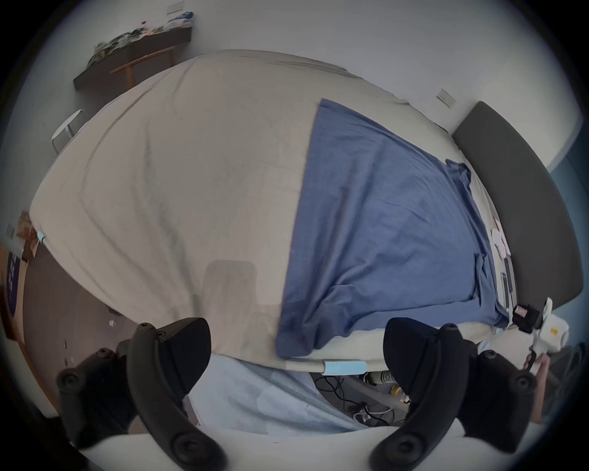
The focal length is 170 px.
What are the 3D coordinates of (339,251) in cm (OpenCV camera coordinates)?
(5.8, 2.0, 22.1)

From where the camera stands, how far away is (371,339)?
19.5 centimetres

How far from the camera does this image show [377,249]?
0.236 metres

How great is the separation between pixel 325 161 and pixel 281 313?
0.816 feet

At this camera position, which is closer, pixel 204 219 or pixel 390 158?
pixel 204 219

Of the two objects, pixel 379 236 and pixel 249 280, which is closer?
pixel 249 280

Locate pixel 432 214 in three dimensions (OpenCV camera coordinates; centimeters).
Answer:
(30.8, -4.9, 31.0)

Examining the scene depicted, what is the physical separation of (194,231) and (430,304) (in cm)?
38.3

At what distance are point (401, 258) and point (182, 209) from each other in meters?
0.324

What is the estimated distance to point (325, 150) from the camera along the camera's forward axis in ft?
0.980

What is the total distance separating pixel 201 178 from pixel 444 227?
491 millimetres

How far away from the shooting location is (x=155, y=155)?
21.5cm

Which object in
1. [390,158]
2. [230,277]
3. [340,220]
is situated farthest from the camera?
[390,158]

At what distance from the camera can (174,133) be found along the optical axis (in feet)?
0.798

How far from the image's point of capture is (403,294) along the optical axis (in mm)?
221

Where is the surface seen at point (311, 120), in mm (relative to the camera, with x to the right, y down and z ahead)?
(39, -267, 344)

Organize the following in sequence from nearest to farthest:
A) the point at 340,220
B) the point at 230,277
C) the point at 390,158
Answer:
the point at 230,277
the point at 340,220
the point at 390,158

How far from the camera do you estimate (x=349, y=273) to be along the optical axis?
0.216m

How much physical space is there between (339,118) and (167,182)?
0.425 metres

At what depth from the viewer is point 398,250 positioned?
0.800 feet

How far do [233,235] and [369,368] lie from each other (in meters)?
0.249

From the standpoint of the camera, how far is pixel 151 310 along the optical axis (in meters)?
0.142
